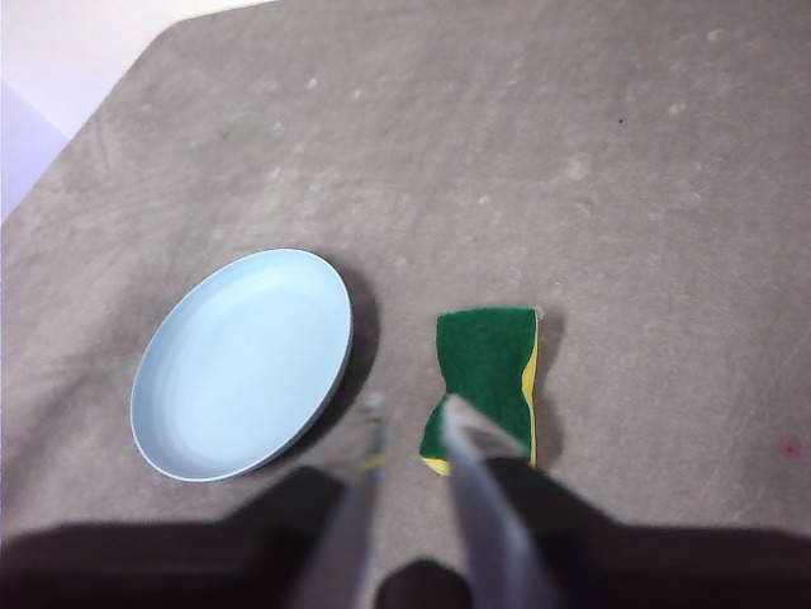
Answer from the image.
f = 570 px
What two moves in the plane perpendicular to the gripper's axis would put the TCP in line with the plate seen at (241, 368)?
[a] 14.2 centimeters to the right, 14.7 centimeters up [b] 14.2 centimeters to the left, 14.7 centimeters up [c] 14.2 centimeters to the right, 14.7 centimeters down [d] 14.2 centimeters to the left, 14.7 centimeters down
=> d
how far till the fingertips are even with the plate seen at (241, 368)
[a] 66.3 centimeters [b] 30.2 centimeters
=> b
